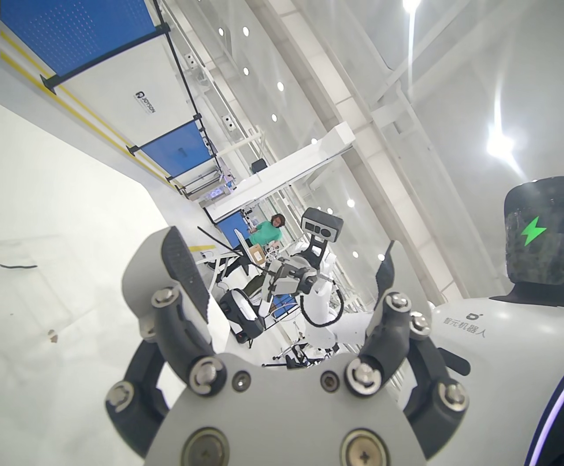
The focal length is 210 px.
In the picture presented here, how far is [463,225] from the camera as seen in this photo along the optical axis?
3909 millimetres

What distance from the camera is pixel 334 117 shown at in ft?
15.008

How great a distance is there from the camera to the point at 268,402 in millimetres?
51

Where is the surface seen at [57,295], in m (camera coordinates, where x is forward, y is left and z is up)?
(0.225, 0.264, -0.072)

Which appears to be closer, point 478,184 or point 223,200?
point 478,184

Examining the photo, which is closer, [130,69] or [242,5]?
[130,69]

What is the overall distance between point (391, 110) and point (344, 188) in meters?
1.907

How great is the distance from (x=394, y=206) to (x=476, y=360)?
451.7 cm

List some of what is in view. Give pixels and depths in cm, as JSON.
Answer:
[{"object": "wall panel", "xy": [146, 101], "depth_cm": 229.8}]

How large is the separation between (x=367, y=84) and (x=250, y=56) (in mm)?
2866

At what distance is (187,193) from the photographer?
436.6 cm

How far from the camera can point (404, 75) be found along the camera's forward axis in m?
3.478

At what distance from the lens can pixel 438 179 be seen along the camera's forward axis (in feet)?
12.816

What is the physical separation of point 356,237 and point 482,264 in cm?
272.5

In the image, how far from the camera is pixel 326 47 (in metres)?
4.105

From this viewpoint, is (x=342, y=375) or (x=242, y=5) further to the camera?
(x=242, y=5)

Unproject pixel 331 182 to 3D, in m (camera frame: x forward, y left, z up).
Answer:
(5.582, -1.177, 1.345)

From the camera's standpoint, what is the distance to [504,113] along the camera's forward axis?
8.790 feet
